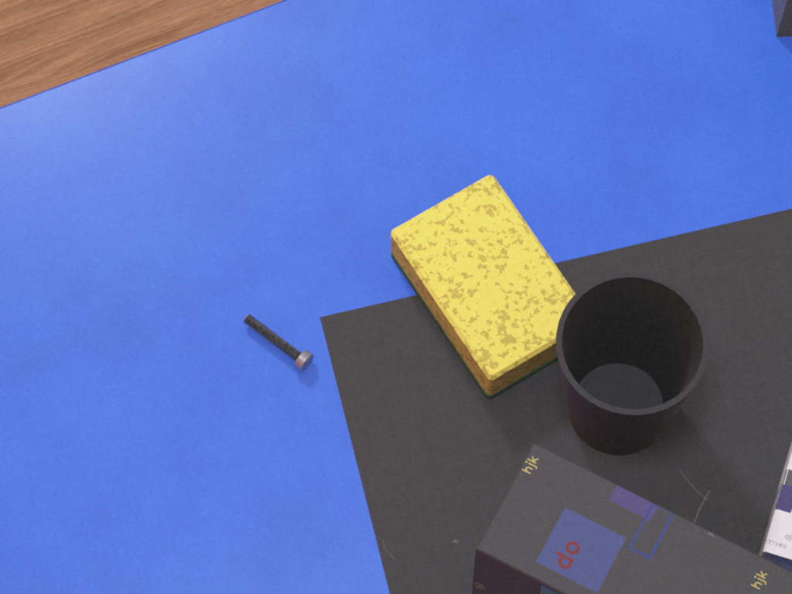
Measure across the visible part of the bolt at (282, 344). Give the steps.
True size ≈ 4.4 cm
Opposite edges: (246, 317), (309, 364)
Apparent size = sqrt((309 - 246)^2 + (364 - 317)^2) = 79 px
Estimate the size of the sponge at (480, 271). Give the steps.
True size ≈ 10.4 cm
Opposite edges: (436, 205), (544, 367)
Apparent size = sqrt((544 - 436)^2 + (367 - 205)^2) = 195 px
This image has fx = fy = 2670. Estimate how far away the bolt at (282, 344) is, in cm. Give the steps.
Distance = focal length * true size / apparent size = 2670 * 4.4 / 79 = 148.7 cm
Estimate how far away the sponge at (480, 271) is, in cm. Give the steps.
Distance = focal length * true size / apparent size = 2670 * 10.4 / 195 = 142.4 cm
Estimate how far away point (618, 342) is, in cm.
140.4
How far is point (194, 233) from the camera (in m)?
1.46
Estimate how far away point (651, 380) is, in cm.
142.1
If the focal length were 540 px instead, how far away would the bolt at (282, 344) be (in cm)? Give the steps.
Distance = focal length * true size / apparent size = 540 * 4.4 / 79 = 30.1 cm
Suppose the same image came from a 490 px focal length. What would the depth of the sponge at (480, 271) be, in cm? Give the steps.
Distance = focal length * true size / apparent size = 490 * 10.4 / 195 = 26.1 cm
